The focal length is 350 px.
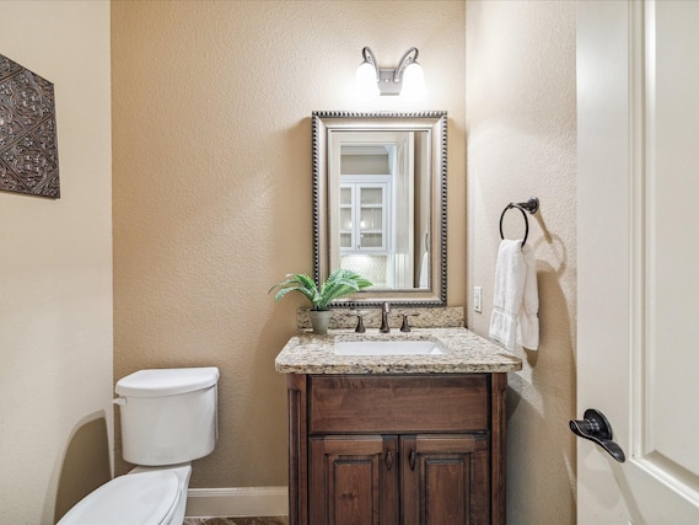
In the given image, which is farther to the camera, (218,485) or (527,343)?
(218,485)

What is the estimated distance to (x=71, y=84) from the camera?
59.3 inches

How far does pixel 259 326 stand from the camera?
1750 millimetres

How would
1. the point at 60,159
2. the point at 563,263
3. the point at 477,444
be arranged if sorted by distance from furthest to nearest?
1. the point at 60,159
2. the point at 477,444
3. the point at 563,263

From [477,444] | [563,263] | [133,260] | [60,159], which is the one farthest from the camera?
[133,260]

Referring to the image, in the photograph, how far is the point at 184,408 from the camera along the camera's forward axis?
1478 mm

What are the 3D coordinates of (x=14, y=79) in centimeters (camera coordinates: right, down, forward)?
(-122, -66, 123)

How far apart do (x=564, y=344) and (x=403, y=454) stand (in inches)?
25.0

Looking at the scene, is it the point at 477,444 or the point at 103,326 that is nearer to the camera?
the point at 477,444

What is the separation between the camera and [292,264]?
1.76m

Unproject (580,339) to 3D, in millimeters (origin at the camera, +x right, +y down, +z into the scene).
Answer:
(476, 160, 723)

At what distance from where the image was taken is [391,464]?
119cm

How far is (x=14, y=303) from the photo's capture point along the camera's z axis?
1.24 meters

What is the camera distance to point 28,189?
128 cm

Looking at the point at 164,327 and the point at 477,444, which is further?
the point at 164,327

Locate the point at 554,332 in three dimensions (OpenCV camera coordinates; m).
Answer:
(0.62, 0.21, 1.05)

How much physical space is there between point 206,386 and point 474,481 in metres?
1.13

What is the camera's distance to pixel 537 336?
1.10 m

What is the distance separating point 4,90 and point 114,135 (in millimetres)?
521

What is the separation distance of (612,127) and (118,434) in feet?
7.50

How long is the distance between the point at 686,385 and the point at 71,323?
1.97 m

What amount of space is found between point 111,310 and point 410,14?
2.14m

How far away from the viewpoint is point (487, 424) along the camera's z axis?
1.21 metres
